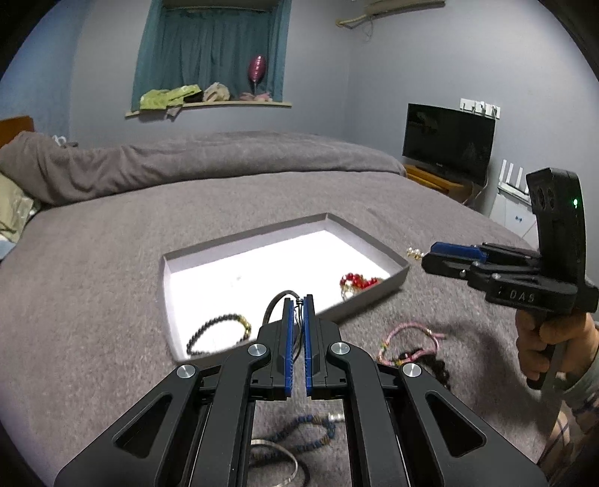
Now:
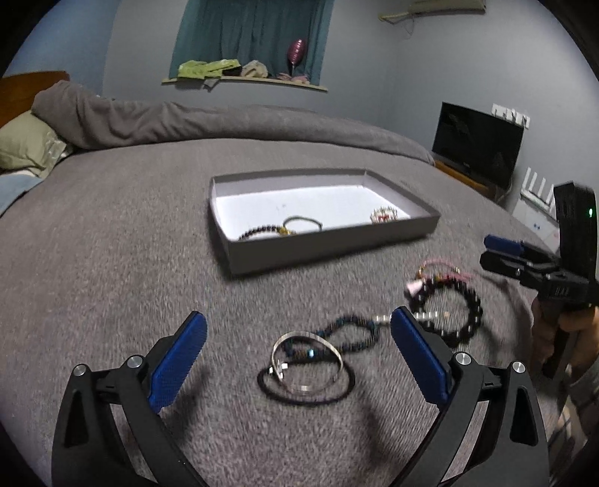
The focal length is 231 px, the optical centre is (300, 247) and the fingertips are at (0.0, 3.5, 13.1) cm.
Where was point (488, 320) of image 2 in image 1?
[459, 387]
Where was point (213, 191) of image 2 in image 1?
[165, 271]
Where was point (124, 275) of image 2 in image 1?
[99, 379]
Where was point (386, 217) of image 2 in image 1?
[351, 281]
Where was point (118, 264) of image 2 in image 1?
[91, 367]
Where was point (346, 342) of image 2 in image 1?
[302, 442]
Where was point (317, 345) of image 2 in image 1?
[273, 449]
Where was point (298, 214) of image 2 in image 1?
[255, 287]
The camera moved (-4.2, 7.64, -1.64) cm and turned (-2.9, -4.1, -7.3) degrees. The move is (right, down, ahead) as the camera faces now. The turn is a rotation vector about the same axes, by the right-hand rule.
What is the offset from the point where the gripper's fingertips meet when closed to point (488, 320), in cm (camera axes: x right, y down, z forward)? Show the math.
In image 1: (459, 387)
Lens distortion: too large to triangulate
Depth ≈ 17.0 cm
Right of the camera ≈ 19.5 cm
Down from the camera ≈ 7.5 cm
Offset = (right, down, depth) - fingertips = (19.5, 7.5, 17.0) - (0.0, 3.5, 13.1) = (19.5, 4.0, 3.9) cm
Between the fingers? no
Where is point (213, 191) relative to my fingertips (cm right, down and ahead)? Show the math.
In image 1: (165, 271)
Lens distortion: too large to triangulate
Depth ≈ 30.1 cm
Right of the camera ≈ -12.2 cm
Down from the camera ≈ -7.8 cm
Offset = (right, down, depth) - fingertips = (-12.2, -7.8, 30.1) - (0.0, 3.5, 13.1) = (-12.2, -11.3, 17.0) cm
Between the fingers? no
